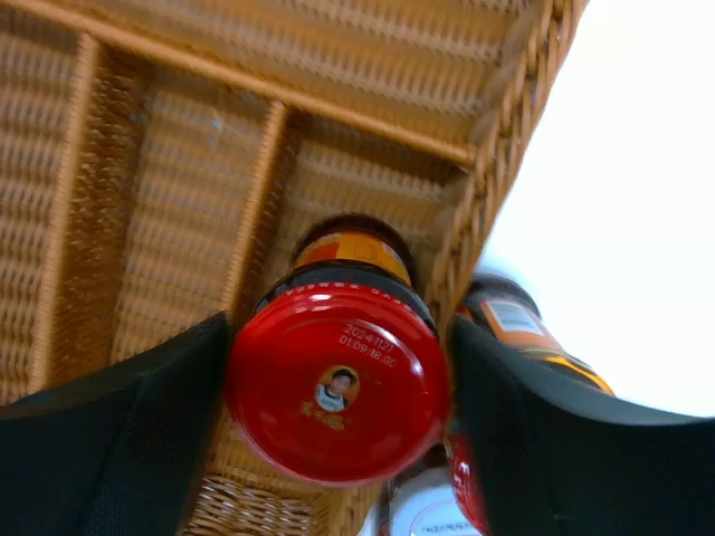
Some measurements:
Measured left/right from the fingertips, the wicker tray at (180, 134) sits 4 in left.
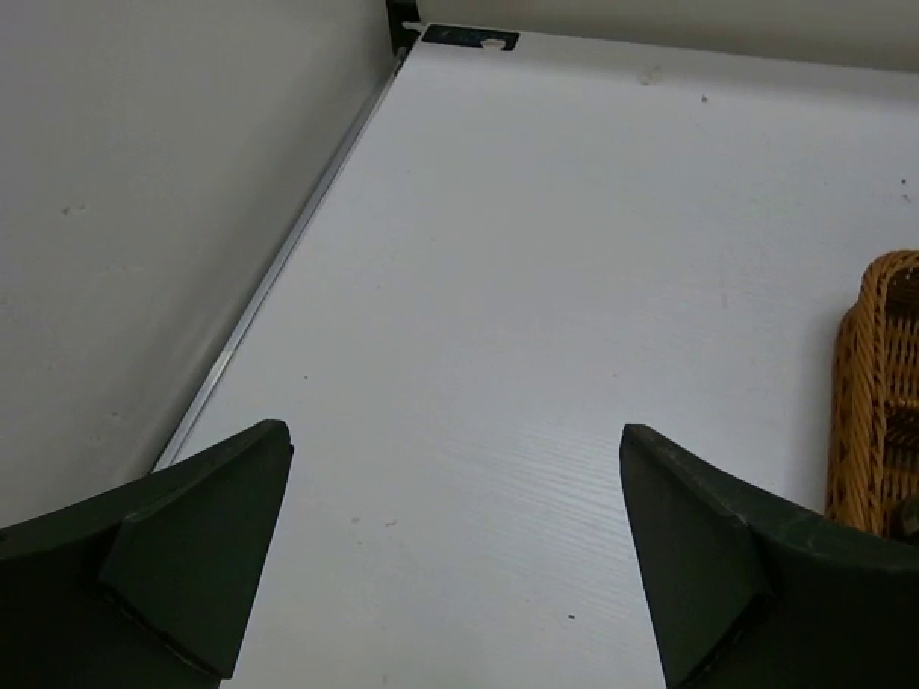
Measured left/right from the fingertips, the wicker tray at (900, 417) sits 11 in right.
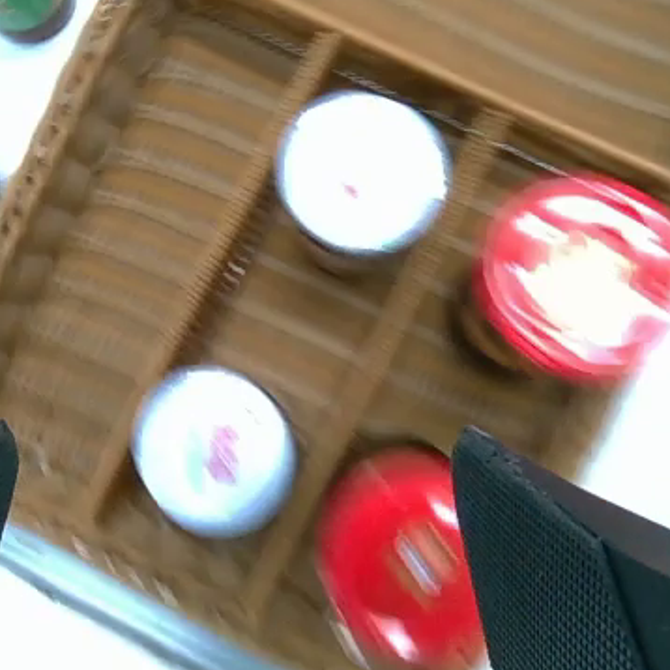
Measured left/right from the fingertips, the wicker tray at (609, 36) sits 7 in right.
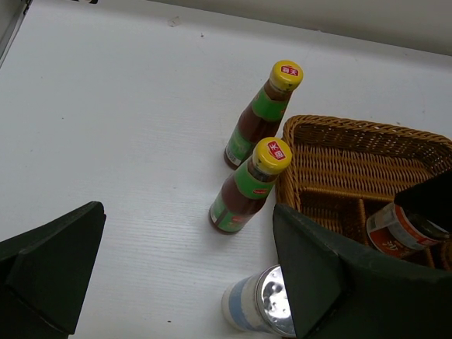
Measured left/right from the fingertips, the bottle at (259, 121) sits 3 in right.
